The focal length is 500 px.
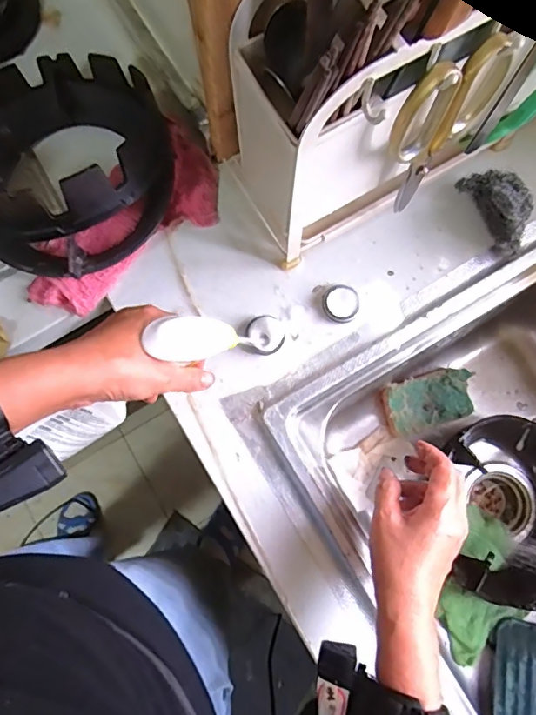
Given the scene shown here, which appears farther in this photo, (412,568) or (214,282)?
(214,282)

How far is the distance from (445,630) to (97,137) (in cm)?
73.9

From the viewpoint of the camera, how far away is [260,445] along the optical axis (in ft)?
1.676

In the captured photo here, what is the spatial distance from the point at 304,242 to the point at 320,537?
0.299m

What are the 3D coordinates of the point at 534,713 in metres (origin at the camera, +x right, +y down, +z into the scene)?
(0.324, 0.433, 0.609)

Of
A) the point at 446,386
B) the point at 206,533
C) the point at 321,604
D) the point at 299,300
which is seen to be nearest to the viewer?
the point at 321,604

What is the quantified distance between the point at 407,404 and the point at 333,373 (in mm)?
206

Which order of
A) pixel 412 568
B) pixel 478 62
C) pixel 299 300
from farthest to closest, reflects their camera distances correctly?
pixel 299 300 → pixel 412 568 → pixel 478 62

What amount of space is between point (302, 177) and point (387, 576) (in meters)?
0.313

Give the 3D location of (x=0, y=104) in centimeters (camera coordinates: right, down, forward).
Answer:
(-29.4, -27.8, 55.1)

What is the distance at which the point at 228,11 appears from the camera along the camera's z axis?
0.322m

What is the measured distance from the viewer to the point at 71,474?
4.236 feet

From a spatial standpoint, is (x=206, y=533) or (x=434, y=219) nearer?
(x=434, y=219)

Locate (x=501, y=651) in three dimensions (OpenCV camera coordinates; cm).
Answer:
(29.5, 37.2, 63.3)

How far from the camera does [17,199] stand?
42.1 centimetres

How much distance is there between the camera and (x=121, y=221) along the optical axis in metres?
0.549

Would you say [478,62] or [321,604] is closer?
[478,62]

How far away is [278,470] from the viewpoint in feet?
1.658

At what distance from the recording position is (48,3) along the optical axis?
618 mm

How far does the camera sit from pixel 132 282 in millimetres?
544

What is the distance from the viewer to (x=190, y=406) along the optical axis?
51.8cm

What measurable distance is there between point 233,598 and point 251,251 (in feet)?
3.162

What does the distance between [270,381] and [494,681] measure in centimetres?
47.9
